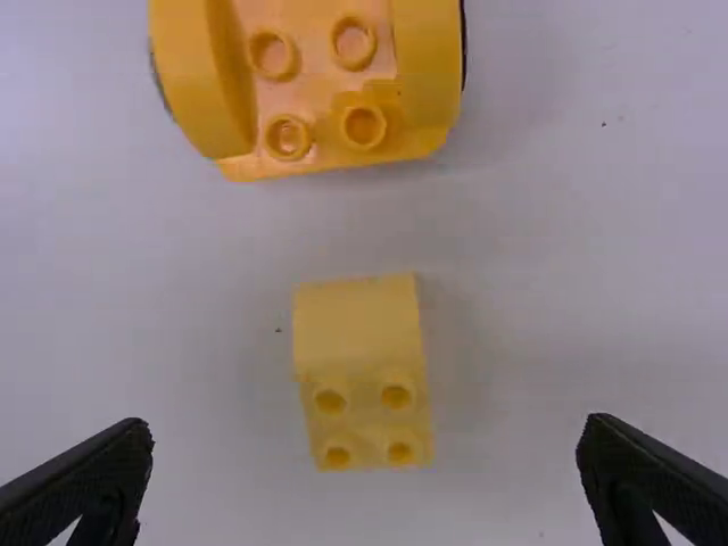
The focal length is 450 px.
[INFO] the loose yellow block at (361,369) distance along gripper axis (inches): 0.7
[INFO] the loose yellow block at (361,369) vertical misalignment, end effector frame (inches; positive means up): 0.2
